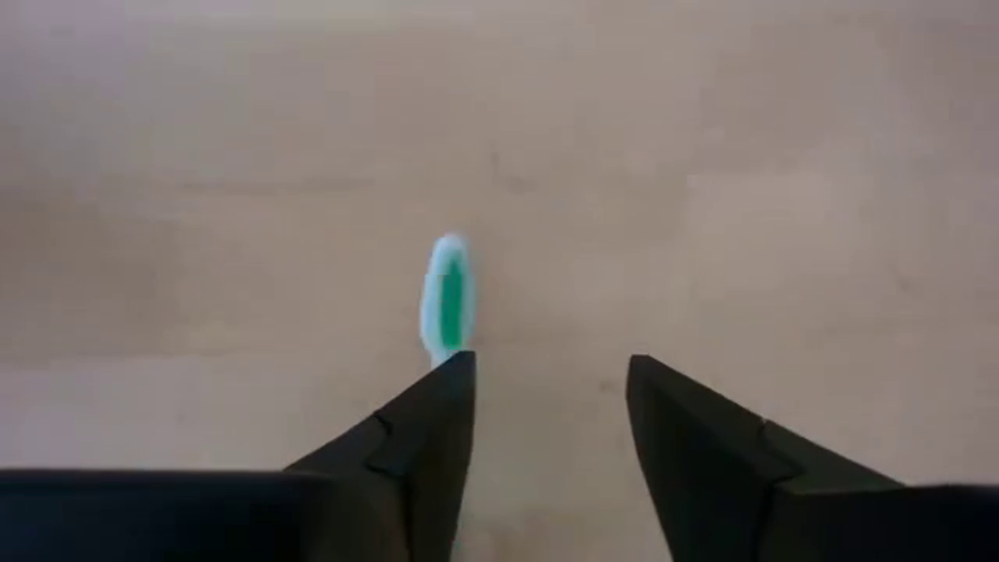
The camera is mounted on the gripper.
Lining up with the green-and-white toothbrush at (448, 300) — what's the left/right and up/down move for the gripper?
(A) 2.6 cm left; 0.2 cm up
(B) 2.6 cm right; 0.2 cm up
(A)
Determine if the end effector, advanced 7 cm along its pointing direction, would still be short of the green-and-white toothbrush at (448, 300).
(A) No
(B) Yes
(A)
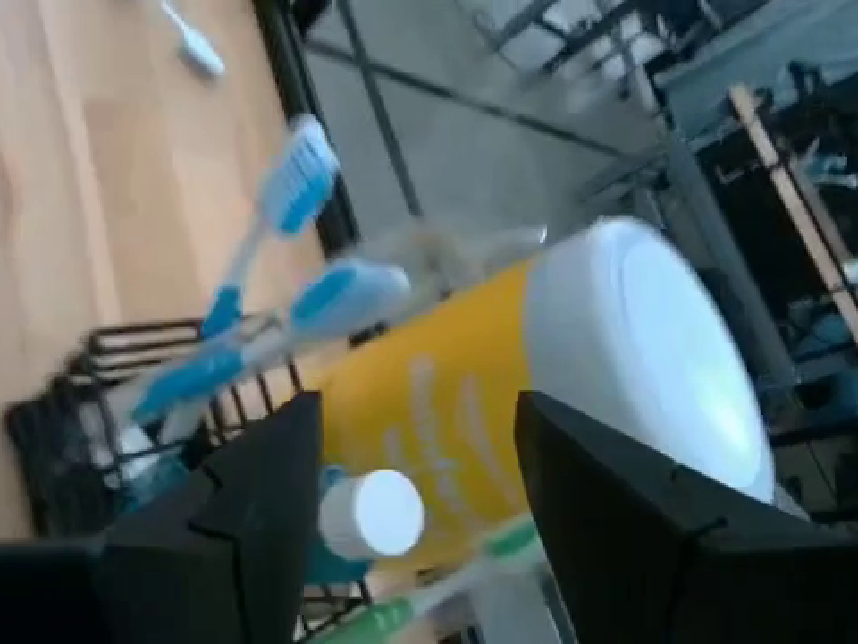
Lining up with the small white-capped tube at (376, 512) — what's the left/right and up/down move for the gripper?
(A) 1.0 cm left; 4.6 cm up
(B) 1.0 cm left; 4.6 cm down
(B)
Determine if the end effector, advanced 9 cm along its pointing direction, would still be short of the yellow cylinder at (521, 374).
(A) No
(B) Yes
(A)
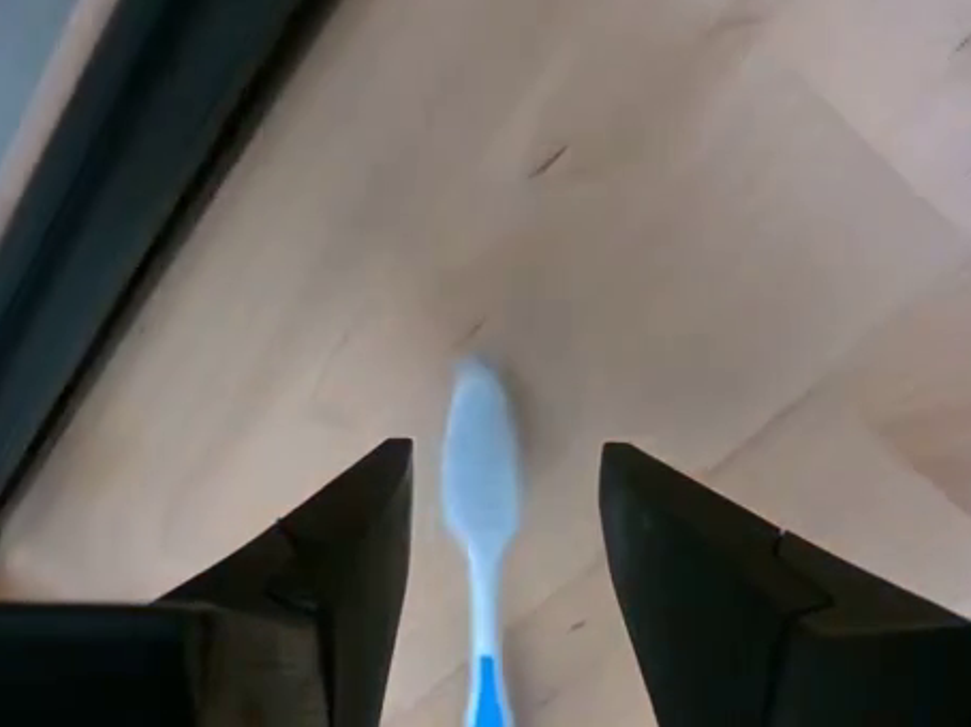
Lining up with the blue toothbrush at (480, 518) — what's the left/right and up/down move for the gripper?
0.3 cm left; 1.8 cm down.
